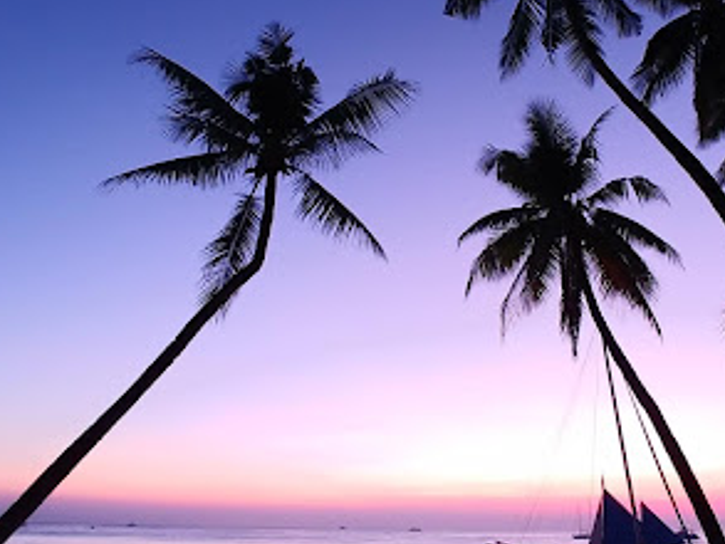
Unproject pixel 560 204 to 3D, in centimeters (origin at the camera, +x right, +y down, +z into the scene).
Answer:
(479, -167, 1848)

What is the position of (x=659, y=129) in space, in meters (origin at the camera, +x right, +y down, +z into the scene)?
(5.36, -2.57, 13.46)

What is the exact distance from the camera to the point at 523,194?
19168 millimetres

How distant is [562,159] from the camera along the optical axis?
740 inches

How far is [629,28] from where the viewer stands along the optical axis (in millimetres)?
16975

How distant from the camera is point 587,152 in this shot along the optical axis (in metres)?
18.8

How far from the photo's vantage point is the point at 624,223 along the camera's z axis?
18.8 metres

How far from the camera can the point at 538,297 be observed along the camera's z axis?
64.0ft

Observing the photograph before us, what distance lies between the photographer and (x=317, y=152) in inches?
611

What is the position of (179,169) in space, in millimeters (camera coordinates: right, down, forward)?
(-3393, -2042, 15444)

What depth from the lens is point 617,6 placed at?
16.6m

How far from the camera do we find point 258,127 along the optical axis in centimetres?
1549
